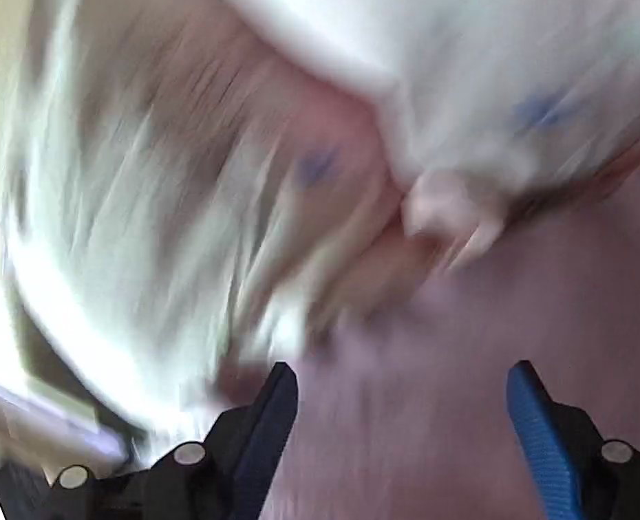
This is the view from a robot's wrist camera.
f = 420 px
Which is farther out, the spot at pixel (x=315, y=179) or the spot at pixel (x=366, y=23)?
The spot at pixel (x=315, y=179)
Which is farther out, the spot at pixel (x=255, y=496) or the spot at pixel (x=570, y=151)?
The spot at pixel (x=570, y=151)
Which is farther out, the spot at pixel (x=450, y=217) or the spot at pixel (x=451, y=144)?
The spot at pixel (x=450, y=217)
